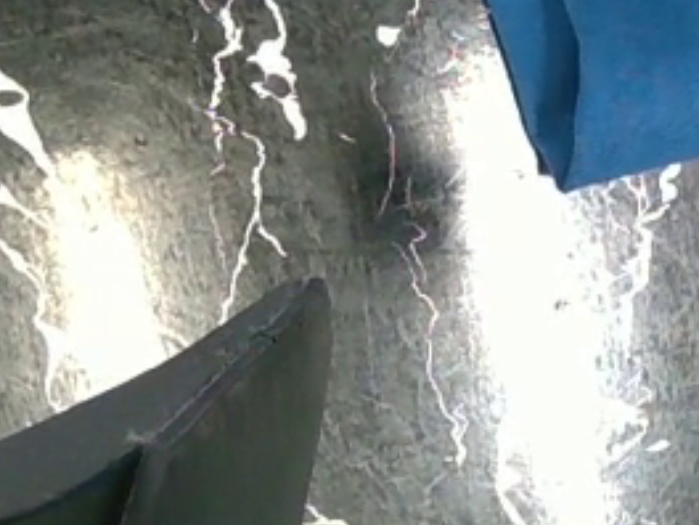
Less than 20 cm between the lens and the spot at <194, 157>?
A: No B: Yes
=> A: No
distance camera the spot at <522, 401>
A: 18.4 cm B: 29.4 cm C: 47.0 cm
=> B: 29.4 cm
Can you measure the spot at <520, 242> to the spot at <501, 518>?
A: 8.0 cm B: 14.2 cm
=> A: 8.0 cm
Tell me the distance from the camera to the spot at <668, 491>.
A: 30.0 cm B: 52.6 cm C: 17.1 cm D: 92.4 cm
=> A: 30.0 cm
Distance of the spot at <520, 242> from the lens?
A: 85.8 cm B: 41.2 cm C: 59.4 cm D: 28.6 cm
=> D: 28.6 cm
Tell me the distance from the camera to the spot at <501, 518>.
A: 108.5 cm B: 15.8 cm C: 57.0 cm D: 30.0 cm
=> D: 30.0 cm
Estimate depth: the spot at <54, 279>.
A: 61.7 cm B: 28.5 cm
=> B: 28.5 cm
